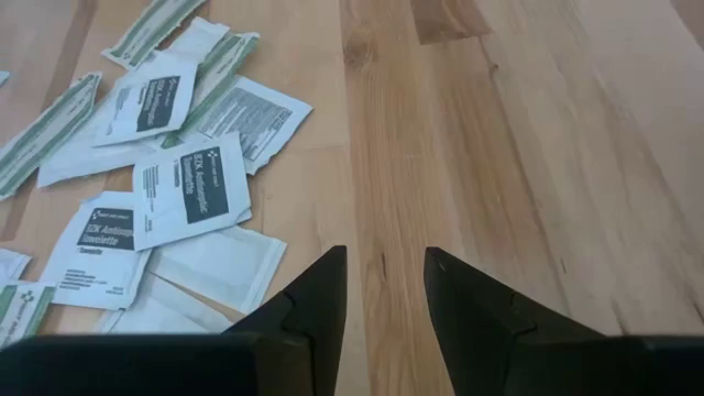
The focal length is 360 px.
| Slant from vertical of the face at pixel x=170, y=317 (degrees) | 90° |
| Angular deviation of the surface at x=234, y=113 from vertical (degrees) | 90° |
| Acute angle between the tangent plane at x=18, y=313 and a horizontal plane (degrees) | 1° |
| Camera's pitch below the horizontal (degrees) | 64° |
